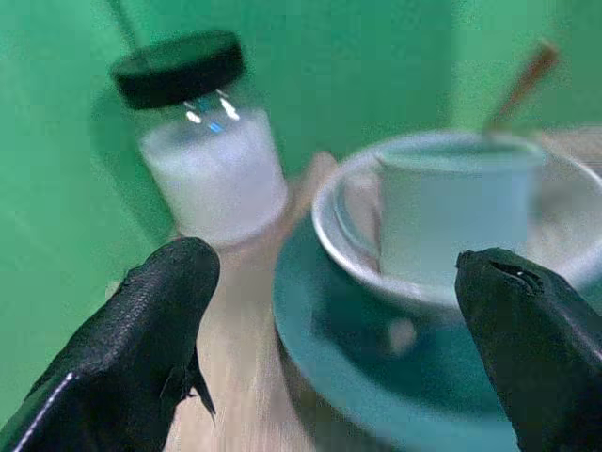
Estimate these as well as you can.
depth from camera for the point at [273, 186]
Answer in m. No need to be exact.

Roughly 0.34 m.

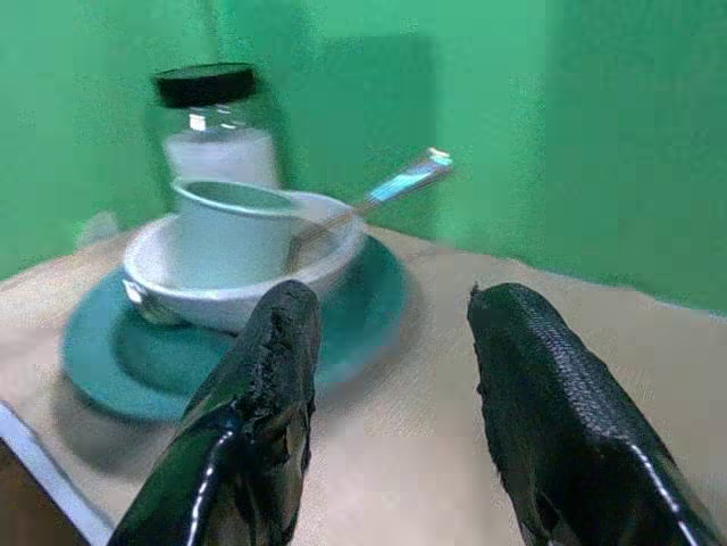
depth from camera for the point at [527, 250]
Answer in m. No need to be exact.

Roughly 0.38 m.

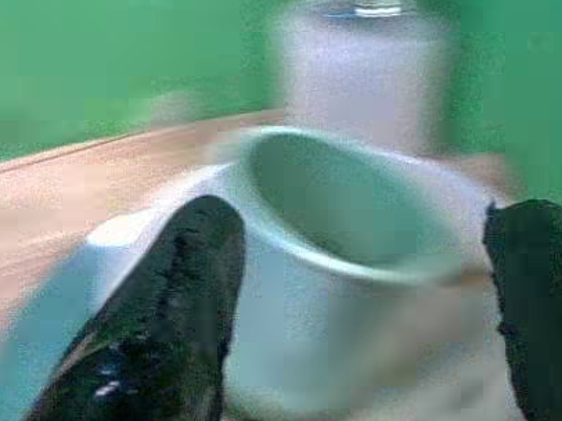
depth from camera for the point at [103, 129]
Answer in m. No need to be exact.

Roughly 0.41 m.

